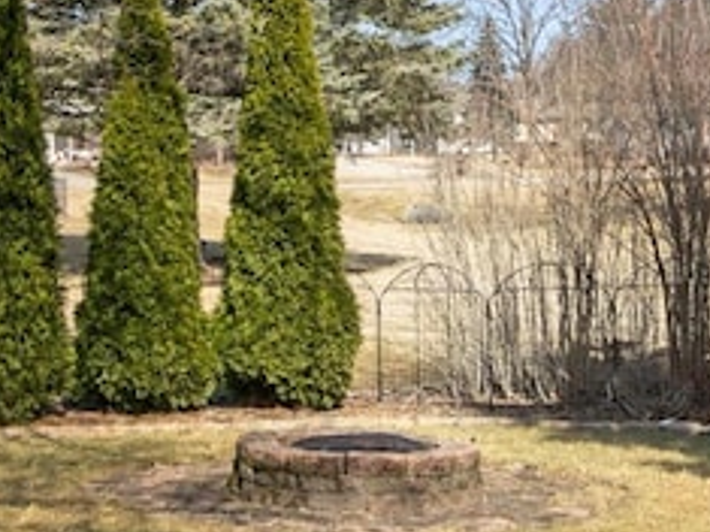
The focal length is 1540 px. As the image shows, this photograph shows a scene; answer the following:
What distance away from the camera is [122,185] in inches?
397

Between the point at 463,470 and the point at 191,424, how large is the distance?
9.88 feet

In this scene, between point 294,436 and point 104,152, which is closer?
point 294,436

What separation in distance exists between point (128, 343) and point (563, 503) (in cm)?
365

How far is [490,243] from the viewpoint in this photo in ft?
37.1

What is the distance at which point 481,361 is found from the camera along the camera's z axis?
11250 mm

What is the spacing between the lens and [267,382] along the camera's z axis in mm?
10478

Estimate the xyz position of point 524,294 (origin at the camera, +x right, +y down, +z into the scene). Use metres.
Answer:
(1.22, 0.20, 11.14)

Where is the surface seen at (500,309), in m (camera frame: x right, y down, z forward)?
(1.05, 0.31, 11.16)

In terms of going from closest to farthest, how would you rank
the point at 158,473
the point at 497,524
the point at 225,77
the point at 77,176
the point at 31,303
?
1. the point at 497,524
2. the point at 158,473
3. the point at 31,303
4. the point at 225,77
5. the point at 77,176

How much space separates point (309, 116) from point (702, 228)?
2762mm

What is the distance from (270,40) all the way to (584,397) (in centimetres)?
331

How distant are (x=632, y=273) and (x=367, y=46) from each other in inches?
367

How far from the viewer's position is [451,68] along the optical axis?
2022 centimetres

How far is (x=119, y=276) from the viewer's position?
10.0 meters

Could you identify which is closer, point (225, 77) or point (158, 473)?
point (158, 473)

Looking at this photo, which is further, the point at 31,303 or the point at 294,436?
the point at 31,303

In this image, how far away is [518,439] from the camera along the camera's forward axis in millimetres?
9512

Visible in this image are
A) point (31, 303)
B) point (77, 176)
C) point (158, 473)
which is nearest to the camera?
point (158, 473)

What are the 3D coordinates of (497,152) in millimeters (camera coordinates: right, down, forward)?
(1074, -859, 11592)

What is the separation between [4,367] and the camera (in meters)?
9.58

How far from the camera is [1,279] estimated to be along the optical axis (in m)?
9.58

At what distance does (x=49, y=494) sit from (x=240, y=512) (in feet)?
3.42
